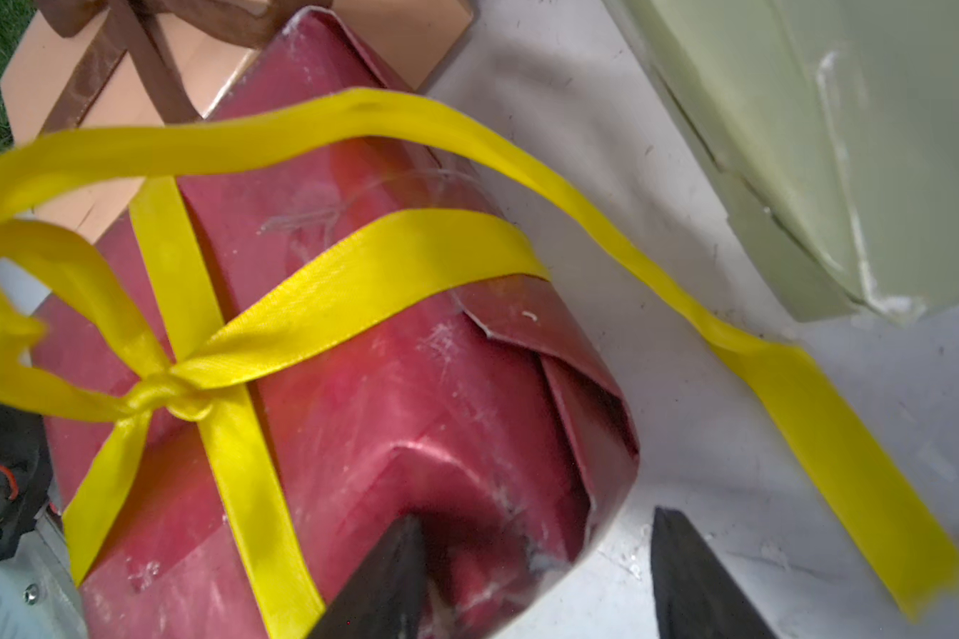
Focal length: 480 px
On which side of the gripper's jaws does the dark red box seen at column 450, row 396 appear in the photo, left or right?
left
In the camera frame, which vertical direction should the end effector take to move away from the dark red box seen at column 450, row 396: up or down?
down
